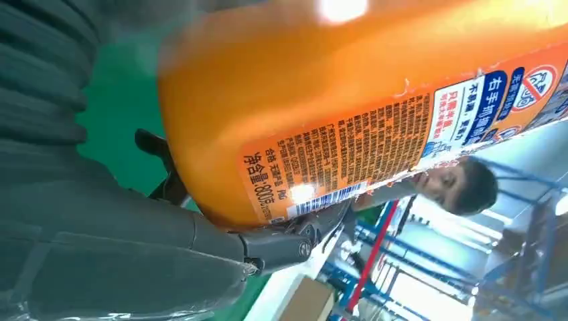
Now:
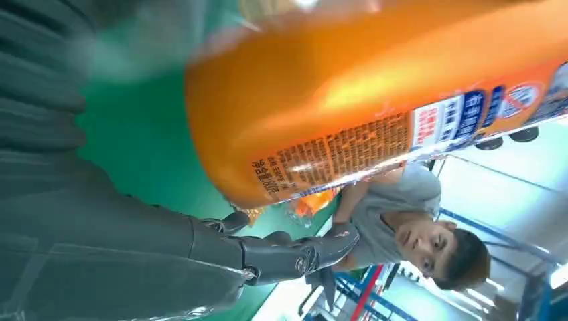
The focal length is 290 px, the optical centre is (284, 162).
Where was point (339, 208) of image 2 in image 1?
hidden
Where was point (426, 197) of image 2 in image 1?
hidden
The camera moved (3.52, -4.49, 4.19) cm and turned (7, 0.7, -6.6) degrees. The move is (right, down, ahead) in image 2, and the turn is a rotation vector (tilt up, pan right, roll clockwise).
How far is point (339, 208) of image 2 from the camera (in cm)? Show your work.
Match in image 1: hidden, so can't triangulate
Depth by eye ~ 93.8 cm
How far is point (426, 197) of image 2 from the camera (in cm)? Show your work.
Match in image 1: hidden, so can't triangulate
Depth by eye ~ 84.3 cm
